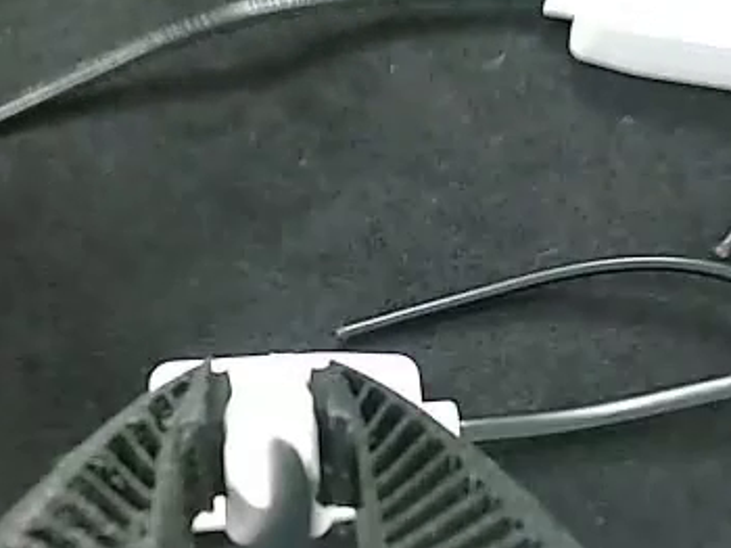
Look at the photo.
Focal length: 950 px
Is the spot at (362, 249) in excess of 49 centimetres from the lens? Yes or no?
No.
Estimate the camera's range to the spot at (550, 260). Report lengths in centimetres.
20.1 centimetres from the camera.
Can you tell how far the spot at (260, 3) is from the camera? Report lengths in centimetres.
Looks like 21.1 centimetres.
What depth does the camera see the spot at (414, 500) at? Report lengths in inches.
Around 4.2 inches.
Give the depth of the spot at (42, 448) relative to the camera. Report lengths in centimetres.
It's about 18.1 centimetres away.
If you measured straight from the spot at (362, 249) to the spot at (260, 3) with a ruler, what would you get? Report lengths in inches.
About 2.4 inches.
